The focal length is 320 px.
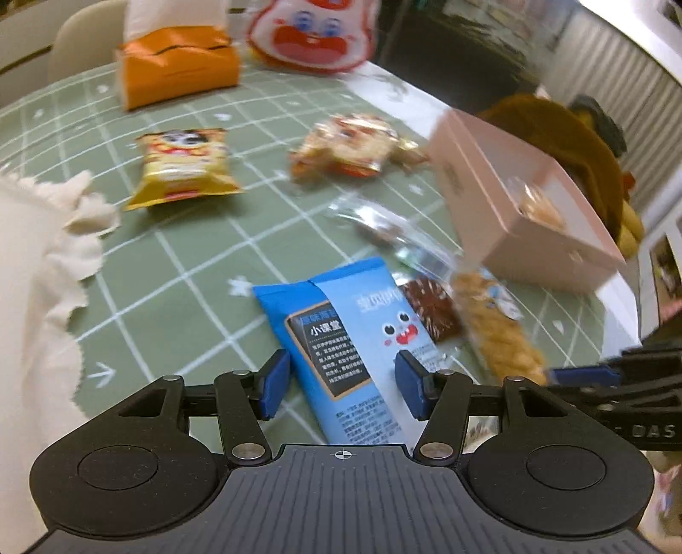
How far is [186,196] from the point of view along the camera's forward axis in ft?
0.641

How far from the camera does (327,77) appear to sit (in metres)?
0.438

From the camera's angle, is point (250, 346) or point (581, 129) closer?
point (250, 346)

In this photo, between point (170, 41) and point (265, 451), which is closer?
point (265, 451)

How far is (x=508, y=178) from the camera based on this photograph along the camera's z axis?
1.286ft

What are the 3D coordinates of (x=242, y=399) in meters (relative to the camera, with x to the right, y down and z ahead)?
(-0.028, 0.033, 0.083)

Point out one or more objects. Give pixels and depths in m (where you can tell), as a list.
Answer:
- cream frilled cloth bag (38, 264)
- orange tissue box (176, 64): 0.263 m
- yellow crisp bag (183, 168): 0.195 m
- red-and-white rabbit-faced pouch (311, 34): 0.375 m

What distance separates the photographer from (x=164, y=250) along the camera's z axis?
0.185 metres

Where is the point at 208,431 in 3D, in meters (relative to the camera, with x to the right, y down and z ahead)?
(-0.065, 0.072, 0.134)

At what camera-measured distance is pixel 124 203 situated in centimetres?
19.7

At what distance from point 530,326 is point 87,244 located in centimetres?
35.0

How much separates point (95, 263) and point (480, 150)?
32.2cm

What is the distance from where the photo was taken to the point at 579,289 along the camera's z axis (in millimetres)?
285

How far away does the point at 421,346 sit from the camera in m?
0.182

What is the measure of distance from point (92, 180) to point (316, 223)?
0.200 metres

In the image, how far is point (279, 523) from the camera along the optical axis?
0.041 meters

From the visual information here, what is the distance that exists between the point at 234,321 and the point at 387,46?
2494 millimetres

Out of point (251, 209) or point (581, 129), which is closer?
point (251, 209)
